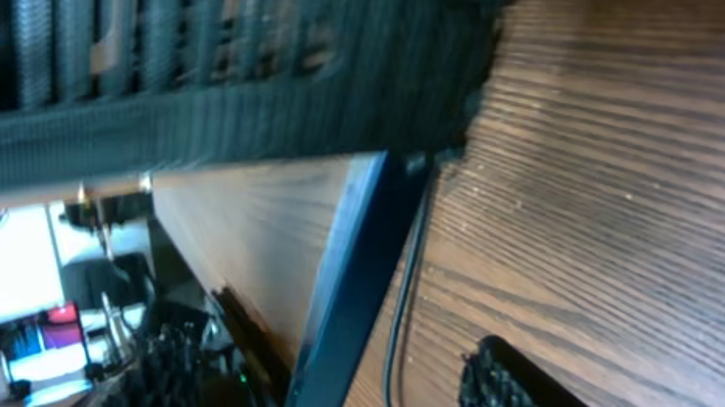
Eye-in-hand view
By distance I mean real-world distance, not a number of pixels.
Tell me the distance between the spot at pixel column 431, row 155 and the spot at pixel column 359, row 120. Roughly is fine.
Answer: 0.01 meters.
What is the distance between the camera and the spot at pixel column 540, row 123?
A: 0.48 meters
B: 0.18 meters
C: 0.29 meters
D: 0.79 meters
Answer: B
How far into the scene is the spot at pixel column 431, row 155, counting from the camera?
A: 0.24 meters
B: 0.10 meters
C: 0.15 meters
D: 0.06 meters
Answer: D
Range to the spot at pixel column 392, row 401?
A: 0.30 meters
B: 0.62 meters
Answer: A
